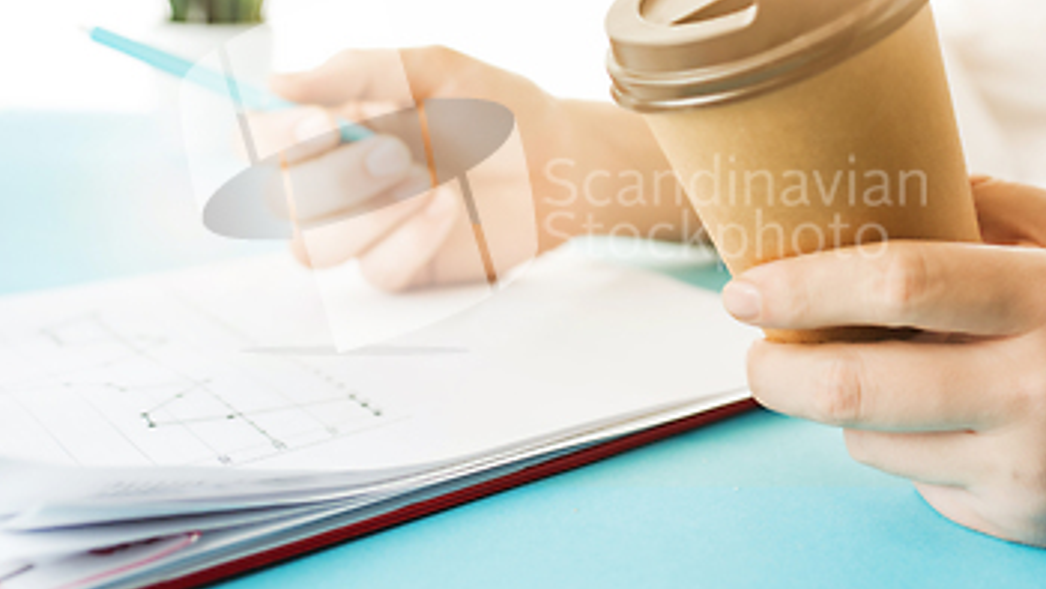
the blue pen located at [210, 79] observed depth (meters) ... 0.475
camera-to-spot at [294, 509] distance (meters) ... 0.334
range the spot at [954, 443] to the kraft paper cup located at [799, 88] (meters) ... 0.098
distance between the spot at [521, 189] and the blue pen located at [210, 79] (meters) ... 0.121
the spot at [898, 168] depth (from camera) (meters) ... 0.316
the spot at [898, 168] distance from the spot at [294, 509] (meters) ... 0.162
the spot at [521, 189] or the spot at [954, 443] farther away ... spot at [521, 189]
the kraft paper cup located at [799, 88] depth value (meters) ... 0.299
